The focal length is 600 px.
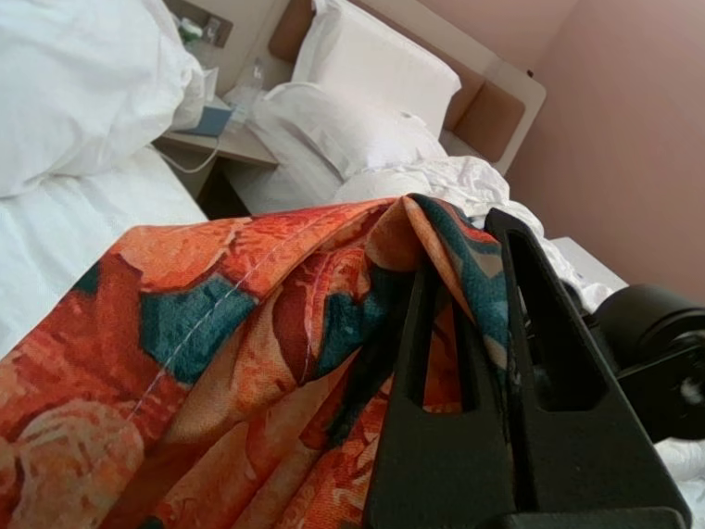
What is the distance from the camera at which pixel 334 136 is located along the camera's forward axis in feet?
5.506

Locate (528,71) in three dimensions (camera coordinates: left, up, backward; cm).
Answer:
(-87.3, 95.8, -286.8)

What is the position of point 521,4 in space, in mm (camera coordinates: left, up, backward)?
(-753, 1164, -2578)

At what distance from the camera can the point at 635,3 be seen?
2542 millimetres

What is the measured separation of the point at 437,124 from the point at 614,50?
945 millimetres

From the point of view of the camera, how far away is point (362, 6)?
217.0 cm

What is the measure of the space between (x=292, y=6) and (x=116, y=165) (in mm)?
1156

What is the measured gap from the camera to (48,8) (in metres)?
0.890

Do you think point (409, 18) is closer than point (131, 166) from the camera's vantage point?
No

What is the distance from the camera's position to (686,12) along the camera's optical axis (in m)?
2.403

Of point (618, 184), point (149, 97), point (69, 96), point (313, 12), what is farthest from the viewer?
point (618, 184)

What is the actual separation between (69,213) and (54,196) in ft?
0.141

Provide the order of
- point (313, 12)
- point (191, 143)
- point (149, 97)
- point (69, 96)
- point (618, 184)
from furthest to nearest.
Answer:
point (618, 184), point (313, 12), point (191, 143), point (149, 97), point (69, 96)

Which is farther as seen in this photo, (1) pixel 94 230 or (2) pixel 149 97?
(2) pixel 149 97

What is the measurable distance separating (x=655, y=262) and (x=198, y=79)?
2117 mm

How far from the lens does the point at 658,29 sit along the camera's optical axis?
2479mm

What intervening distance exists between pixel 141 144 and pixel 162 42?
0.714ft

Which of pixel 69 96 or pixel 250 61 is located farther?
pixel 250 61

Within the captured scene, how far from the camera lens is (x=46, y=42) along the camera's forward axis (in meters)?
0.873

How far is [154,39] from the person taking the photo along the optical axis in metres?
1.117

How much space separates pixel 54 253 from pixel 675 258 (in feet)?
7.974

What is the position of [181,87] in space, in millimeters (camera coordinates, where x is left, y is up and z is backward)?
(318, 334, -1164)

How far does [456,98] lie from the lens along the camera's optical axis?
2675 millimetres
